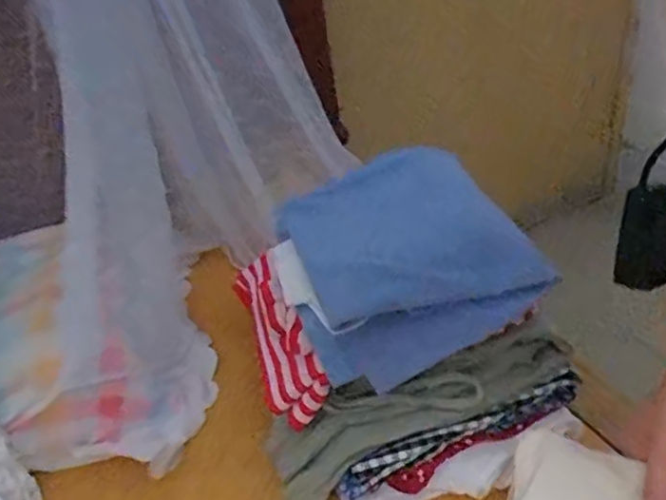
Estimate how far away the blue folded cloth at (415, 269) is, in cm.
54.1
